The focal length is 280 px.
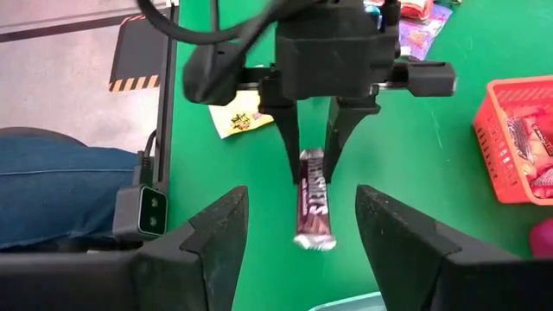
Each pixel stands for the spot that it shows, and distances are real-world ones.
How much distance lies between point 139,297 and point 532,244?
327mm

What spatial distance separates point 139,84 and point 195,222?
1.429 metres

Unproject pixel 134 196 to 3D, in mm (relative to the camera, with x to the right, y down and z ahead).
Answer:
(-125, 37, 249)

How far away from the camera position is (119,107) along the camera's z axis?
1.275m

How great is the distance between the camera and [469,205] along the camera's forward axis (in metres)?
0.268

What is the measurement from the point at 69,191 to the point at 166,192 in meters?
0.133

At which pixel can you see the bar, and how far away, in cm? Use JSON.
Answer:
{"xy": [312, 207], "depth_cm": 22.1}

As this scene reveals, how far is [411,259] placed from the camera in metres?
0.070

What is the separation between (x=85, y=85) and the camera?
135.2cm

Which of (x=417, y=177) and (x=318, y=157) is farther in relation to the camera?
(x=417, y=177)

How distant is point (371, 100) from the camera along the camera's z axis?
7.94 inches

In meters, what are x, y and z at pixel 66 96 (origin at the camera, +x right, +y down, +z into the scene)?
(-1.006, -0.281, 1.341)

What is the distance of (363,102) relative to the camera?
201 mm

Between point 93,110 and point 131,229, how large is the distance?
129.9cm

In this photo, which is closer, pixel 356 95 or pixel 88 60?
pixel 356 95

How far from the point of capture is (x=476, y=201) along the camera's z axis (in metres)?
0.269

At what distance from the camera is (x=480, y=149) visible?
28.6cm

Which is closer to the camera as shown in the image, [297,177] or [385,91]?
[297,177]
